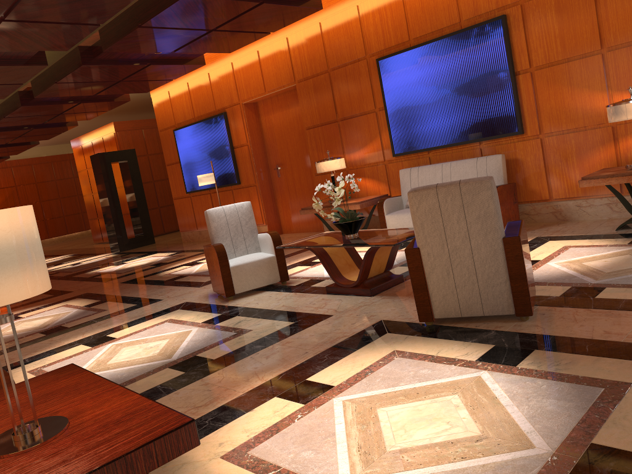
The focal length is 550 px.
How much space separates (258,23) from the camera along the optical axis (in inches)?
296

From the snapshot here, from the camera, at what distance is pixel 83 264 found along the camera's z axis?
1233 cm

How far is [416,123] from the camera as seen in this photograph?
774 cm

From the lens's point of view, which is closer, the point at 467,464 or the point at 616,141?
the point at 467,464

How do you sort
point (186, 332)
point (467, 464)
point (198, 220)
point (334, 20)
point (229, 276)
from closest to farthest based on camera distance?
1. point (467, 464)
2. point (186, 332)
3. point (229, 276)
4. point (334, 20)
5. point (198, 220)

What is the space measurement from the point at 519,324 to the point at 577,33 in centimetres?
412

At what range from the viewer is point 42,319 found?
263 inches

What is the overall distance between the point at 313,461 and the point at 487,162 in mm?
5316

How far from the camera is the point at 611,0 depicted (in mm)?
5811

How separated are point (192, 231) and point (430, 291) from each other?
381 inches

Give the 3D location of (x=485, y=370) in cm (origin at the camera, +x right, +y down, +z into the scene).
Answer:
(89, 82, 289)

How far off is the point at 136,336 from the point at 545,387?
3.66 m

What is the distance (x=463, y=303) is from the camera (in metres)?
3.61

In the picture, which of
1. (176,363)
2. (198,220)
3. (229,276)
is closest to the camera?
(176,363)

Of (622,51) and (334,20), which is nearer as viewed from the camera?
(622,51)

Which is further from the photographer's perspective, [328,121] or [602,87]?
[328,121]

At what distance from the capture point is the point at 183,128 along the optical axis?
11886mm

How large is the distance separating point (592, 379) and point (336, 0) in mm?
7179

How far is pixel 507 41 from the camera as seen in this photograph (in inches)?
260

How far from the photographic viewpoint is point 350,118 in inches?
341

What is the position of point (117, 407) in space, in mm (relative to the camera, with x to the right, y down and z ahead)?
(-684, 663, 1884)

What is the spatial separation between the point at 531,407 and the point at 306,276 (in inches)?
156

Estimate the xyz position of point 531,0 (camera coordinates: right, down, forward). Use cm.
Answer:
(252, -251, 640)
